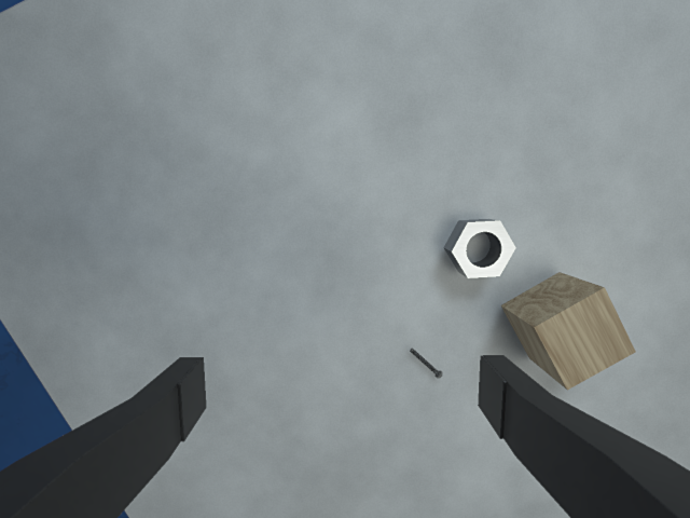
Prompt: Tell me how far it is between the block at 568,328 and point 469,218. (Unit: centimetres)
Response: 8.1 centimetres

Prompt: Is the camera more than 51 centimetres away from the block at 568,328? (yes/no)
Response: No

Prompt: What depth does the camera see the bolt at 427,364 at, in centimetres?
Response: 25.1 centimetres

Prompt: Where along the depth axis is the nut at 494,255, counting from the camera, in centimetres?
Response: 23.6 centimetres

